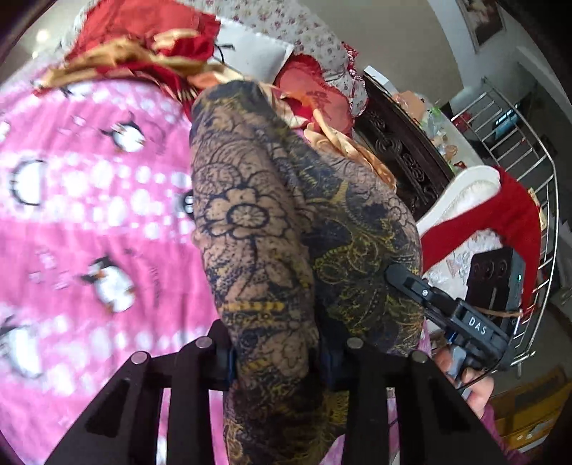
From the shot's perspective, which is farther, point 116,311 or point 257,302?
point 116,311

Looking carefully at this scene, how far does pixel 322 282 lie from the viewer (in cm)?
14.4

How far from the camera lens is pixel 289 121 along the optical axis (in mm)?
340

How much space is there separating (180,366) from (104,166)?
17.4cm

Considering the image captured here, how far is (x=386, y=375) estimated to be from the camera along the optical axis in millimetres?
64

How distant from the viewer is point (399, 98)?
3.209 feet

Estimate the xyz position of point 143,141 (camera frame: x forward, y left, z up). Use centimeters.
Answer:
(16.4, 12.6, 9.8)

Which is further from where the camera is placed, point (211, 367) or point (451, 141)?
point (451, 141)

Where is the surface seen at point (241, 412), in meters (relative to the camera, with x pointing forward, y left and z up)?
(0.076, 0.015, -0.074)

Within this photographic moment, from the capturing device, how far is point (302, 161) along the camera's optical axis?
0.540 feet

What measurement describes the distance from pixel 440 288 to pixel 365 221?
64.0 cm

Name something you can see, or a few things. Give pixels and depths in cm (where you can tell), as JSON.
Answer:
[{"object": "pink penguin blanket", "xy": [88, 214], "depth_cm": 12.9}, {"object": "floral-print garment", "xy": [271, 222]}]

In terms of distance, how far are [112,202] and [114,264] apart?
1.97 inches

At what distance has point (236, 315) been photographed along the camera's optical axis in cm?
8.6

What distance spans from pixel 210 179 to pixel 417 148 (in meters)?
1.184

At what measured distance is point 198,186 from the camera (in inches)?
4.37

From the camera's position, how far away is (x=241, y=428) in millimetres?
74

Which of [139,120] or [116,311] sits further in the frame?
[139,120]
